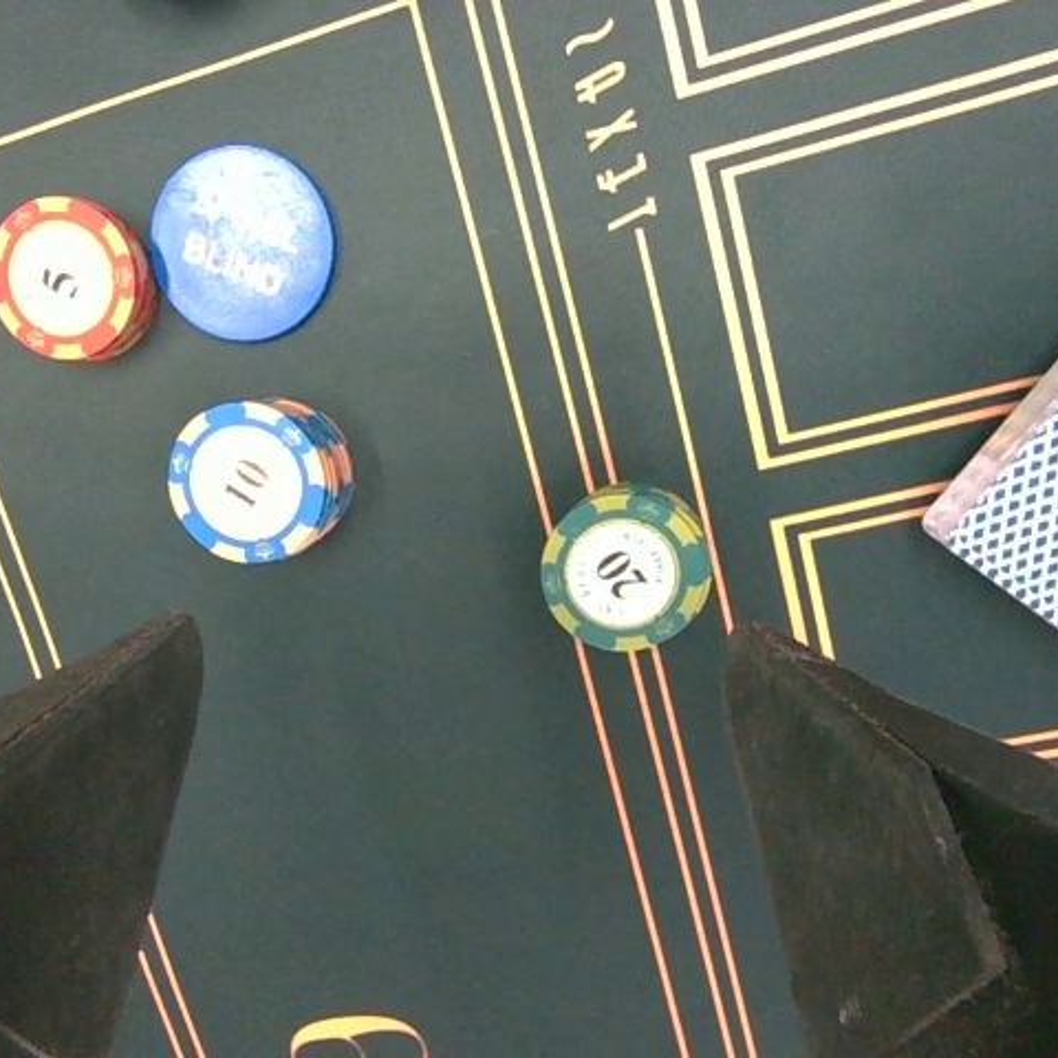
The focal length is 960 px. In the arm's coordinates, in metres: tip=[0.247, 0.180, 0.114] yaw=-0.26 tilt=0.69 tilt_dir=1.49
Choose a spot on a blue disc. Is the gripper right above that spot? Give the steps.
Blue disc: pixel (241, 230)
Where the gripper would land: (520, 518)
Offset right in the image: about -0.071 m
Offset up in the image: about 0.074 m
Image right, in the arm's axes = (cos(yaw), sin(yaw)) = (cos(-0.26), sin(-0.26)) = (0.966, -0.257)
Image up, in the arm's axes = (-sin(yaw), cos(yaw)) = (0.257, 0.966)
Move = offset right * image right + offset up * image up = -0.071 * (0.966, -0.257) + 0.074 * (0.257, 0.966) = (-0.050, 0.090) m
New position = tip + move = (0.247, 0.180) + (-0.050, 0.090) = (0.197, 0.270) m
Length of the move = sqrt((-0.050)^2 + 0.090^2) = 0.103 m
Lined up (within 0.02 m)? 0.103 >= 0.02, so no
